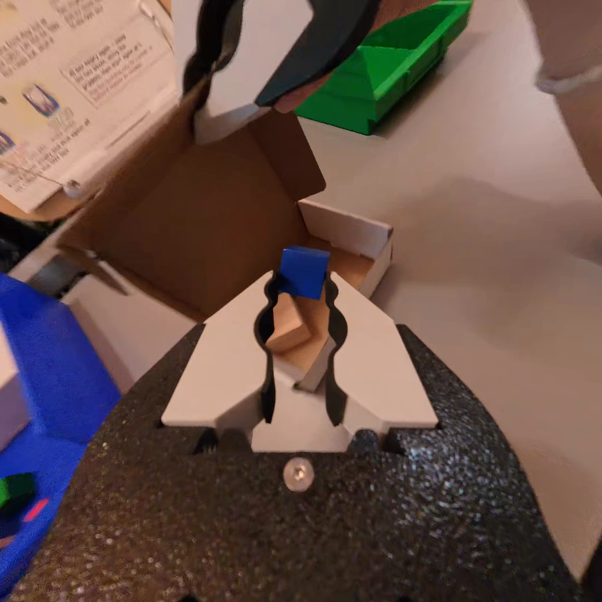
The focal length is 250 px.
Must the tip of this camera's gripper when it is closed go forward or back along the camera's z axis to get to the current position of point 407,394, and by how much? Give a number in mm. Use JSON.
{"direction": "back", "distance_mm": 83}

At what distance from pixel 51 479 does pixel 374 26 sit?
0.454m

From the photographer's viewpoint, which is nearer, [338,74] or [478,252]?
[478,252]

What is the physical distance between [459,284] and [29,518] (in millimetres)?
446

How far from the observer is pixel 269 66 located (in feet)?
0.356

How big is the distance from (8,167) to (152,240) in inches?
10.78

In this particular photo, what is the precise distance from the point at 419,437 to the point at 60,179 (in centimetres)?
43.5

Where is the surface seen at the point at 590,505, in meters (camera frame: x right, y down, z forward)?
(0.179, 0.127, 0.157)

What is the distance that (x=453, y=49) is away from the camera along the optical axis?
37.7 centimetres

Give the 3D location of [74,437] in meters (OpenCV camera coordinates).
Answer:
(-0.166, 0.100, 0.185)

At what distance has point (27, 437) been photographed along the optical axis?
0.293 meters

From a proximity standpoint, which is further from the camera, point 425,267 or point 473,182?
point 473,182

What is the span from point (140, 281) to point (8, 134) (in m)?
0.293

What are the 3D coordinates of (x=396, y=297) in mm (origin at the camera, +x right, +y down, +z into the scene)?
(93, -3, 246)

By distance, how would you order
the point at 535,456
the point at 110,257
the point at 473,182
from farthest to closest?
the point at 473,182 > the point at 535,456 > the point at 110,257

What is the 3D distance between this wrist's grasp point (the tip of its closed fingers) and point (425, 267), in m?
0.159

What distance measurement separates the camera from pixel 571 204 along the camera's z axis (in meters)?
0.236

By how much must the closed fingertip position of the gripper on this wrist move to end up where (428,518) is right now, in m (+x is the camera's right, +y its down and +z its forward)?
(0.022, 0.053, -0.108)

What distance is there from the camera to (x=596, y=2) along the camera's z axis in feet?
0.370

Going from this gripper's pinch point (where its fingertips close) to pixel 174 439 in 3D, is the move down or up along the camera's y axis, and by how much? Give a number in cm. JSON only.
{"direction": "down", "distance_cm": 4.7}

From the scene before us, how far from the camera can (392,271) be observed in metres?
0.259

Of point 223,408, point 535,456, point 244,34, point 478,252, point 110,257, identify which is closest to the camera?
point 223,408

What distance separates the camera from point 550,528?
157 millimetres

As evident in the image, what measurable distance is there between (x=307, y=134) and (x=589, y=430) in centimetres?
44.9

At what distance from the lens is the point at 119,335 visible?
1.068 ft

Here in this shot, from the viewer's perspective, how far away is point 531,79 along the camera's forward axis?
12.21 inches
